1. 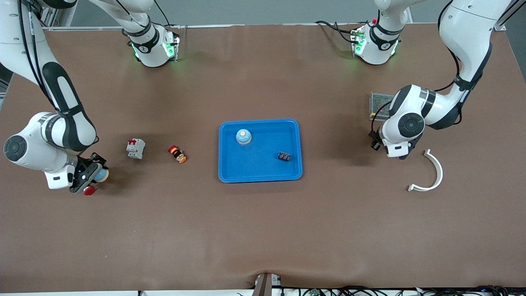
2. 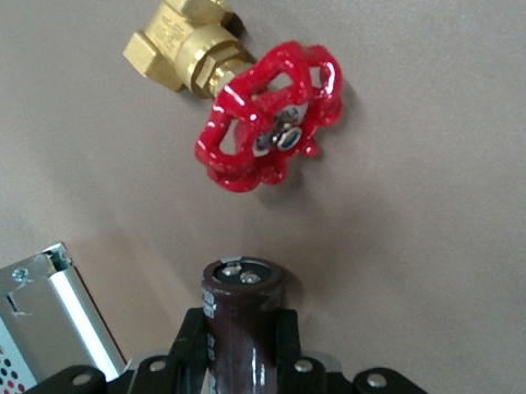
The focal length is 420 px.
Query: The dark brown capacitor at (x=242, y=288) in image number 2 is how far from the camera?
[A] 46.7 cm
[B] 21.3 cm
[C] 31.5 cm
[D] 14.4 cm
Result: [D]
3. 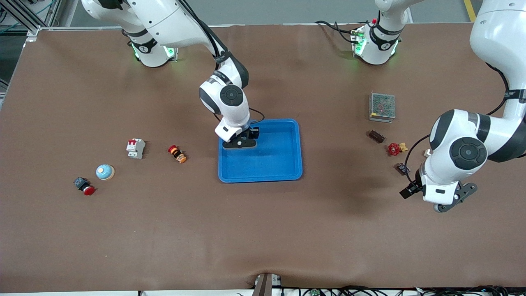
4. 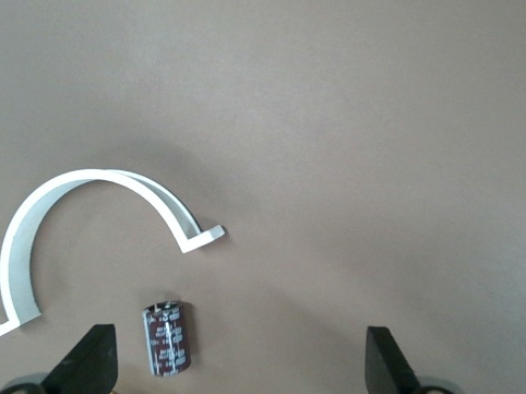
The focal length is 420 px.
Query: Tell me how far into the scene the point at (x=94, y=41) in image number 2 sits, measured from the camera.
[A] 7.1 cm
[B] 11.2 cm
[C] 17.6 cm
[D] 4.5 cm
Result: [C]
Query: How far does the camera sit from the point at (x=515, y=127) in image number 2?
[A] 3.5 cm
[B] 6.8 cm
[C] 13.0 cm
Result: [C]
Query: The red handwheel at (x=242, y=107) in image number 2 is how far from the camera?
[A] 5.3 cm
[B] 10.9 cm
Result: [B]
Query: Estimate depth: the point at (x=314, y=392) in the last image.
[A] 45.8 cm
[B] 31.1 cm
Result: [B]
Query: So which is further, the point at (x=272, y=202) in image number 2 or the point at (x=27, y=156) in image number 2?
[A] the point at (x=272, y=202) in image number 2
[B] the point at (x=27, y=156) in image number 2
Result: [B]
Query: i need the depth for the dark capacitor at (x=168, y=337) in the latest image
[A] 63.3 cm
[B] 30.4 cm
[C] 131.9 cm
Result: [B]
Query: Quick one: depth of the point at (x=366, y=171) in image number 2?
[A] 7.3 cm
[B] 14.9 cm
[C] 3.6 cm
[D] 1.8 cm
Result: [B]
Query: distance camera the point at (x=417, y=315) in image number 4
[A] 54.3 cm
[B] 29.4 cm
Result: [B]
